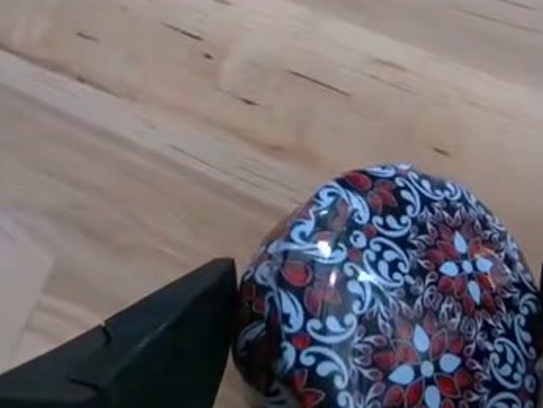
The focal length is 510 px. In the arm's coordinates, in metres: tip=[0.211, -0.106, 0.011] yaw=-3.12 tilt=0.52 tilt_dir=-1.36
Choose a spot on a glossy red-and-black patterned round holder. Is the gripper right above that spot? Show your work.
Glossy red-and-black patterned round holder: pixel (388, 349)
Spot straight below the gripper: (399, 280)
Offset right in the image ≈ -0.002 m
Offset up in the image ≈ -0.011 m
Image right, in the arm's axes = (cos(yaw), sin(yaw)) = (cos(-3.12), sin(-3.12)) = (-1.000, -0.022)
Image up, in the arm's axes = (-sin(yaw), cos(yaw)) = (0.022, -1.000)
Move = offset right × image right + offset up × image up = -0.002 × (-1.000, -0.022) + (-0.011) × (0.022, -1.000) = (0.002, 0.011) m
Target = tip + move = (0.211, -0.106) + (0.002, 0.011) = (0.213, -0.095) m
Length of the move = √(0.002² + 0.011²) = 0.011 m
Lined up (within 0.02 m)? 0.011 < 0.02, so yes
